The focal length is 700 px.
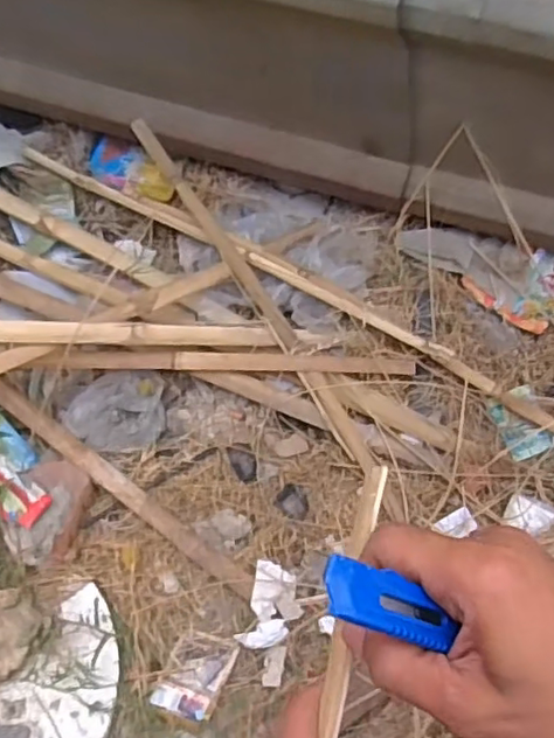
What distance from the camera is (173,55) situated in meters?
1.03

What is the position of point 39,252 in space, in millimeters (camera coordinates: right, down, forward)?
(-324, -151, 1096)

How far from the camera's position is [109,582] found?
0.83m

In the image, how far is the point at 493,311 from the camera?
0.97m

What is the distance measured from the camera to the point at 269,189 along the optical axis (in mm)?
1124

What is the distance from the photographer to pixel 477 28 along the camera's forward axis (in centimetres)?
78.1

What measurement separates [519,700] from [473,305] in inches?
31.47

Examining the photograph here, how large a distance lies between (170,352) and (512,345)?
1.493 ft

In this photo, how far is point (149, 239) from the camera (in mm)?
1126

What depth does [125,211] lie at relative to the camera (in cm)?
113.3

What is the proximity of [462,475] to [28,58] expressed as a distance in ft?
2.87

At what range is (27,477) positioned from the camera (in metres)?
0.89

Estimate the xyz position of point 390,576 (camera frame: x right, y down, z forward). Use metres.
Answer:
(0.043, 0.079, 0.250)

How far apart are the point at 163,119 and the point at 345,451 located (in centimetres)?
56.8

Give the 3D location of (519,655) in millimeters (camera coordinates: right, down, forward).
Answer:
(87, 103, 228)

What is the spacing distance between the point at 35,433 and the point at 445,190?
0.61 meters

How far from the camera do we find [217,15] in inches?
37.26
